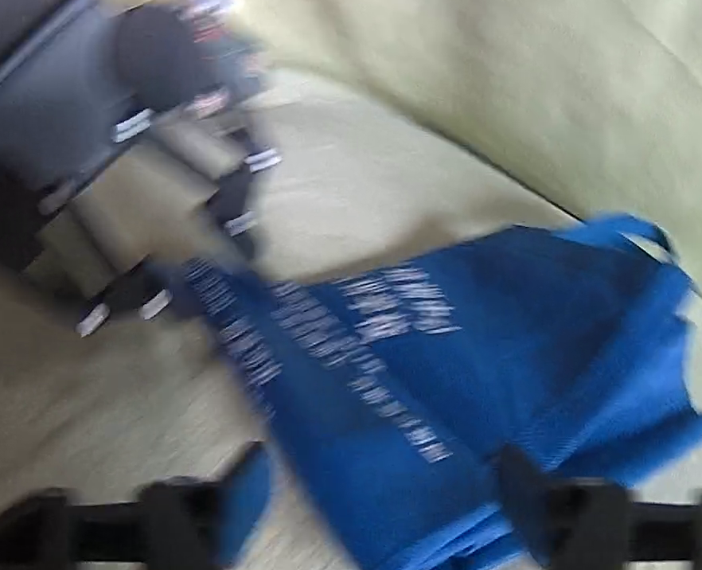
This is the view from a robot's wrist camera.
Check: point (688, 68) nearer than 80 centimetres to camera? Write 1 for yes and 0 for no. 1
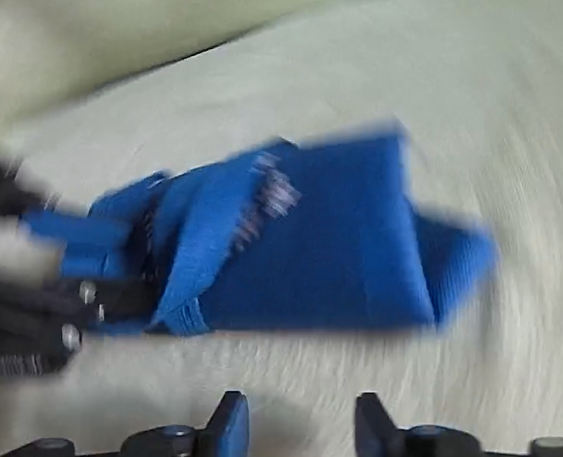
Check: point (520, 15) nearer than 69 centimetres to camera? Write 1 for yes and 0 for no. 1
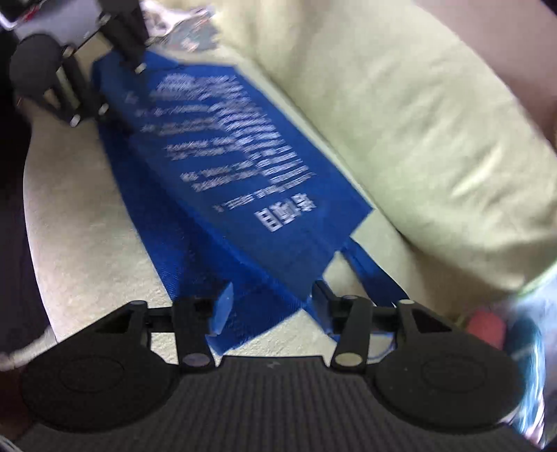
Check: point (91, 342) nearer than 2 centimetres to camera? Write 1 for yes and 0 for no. 0
